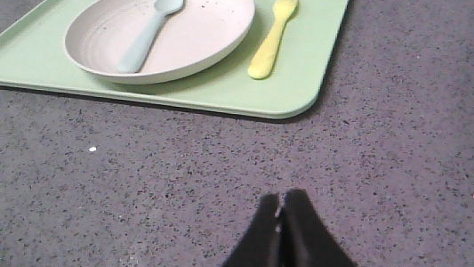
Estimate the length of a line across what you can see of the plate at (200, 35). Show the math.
Physical span ~ 19.1 cm
Edges: (64, 51), (254, 10)
Apparent span = sqrt((254 - 64)**2 + (51 - 10)**2) = 194 px
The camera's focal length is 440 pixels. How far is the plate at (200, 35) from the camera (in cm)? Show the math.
Depth = focal length * physical span / apparent span = 440 * 19.1 / 194 = 43.3 cm
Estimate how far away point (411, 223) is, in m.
0.288
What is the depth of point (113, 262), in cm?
28.7
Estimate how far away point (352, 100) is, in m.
0.383
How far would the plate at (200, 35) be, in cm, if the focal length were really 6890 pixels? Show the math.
Depth = focal length * physical span / apparent span = 6890 * 19.1 / 194 = 678.3 cm
